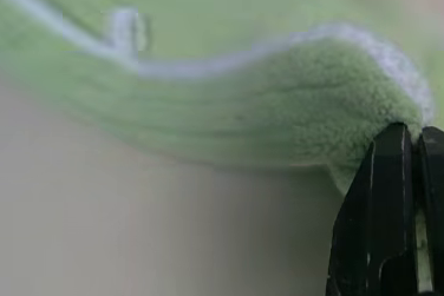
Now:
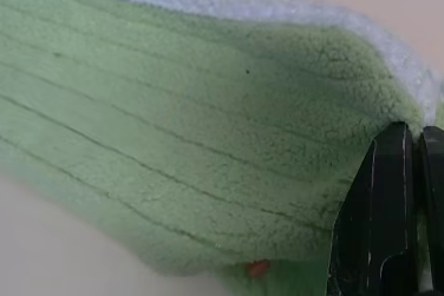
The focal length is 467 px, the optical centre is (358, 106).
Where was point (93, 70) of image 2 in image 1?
[122, 169]
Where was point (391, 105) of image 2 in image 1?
moved
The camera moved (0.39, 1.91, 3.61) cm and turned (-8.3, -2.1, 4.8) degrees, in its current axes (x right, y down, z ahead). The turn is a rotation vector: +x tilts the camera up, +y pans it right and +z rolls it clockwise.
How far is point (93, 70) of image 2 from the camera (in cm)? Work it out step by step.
Match in image 1: (122, 169)
Lens distortion: small
With the camera's turn undone = (122, 169) rotated by (8.3, 2.1, -4.8) degrees = (149, 119)
Disparity in x = 149 - 93 = 56 px
Pixels from centre = 149 - 358 = -209 px
Depth = (focal length × move right - pixels from centre × move ahead) / disparity = (467 × 0.39 - (-209) × 3.61) / 56 = (182.13 - (-754.49)) / 56 = 936.62 / 56 = 16.7 cm
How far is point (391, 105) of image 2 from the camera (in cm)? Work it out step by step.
Match in image 1: it moved, so can't triangulate
Depth by eye ≈ 13.7 cm
